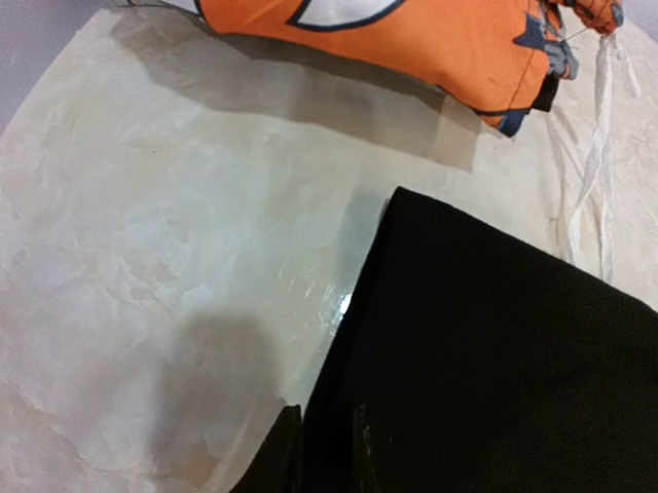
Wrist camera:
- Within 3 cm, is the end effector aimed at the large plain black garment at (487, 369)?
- no
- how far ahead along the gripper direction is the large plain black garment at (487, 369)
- Around 23 mm to go.
